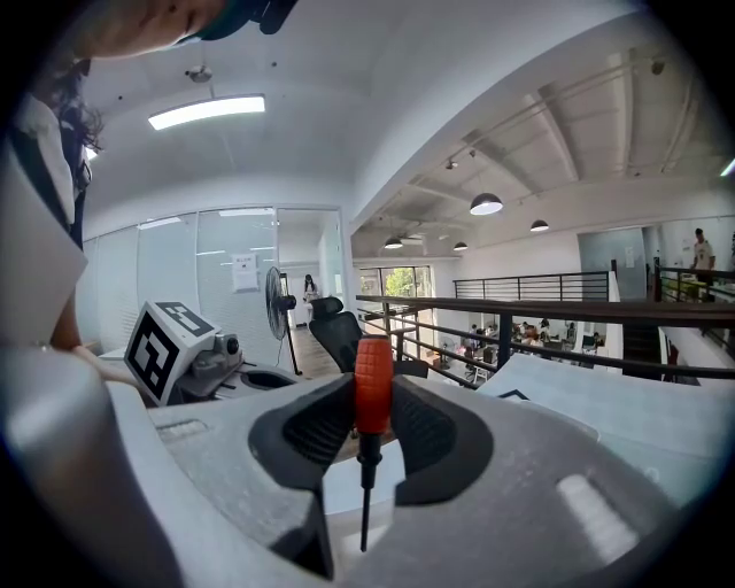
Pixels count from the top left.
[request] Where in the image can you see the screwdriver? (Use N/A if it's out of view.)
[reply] [372, 384]
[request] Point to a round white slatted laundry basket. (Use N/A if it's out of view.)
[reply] N/A
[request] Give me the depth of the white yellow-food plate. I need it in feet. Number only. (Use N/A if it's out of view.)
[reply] N/A
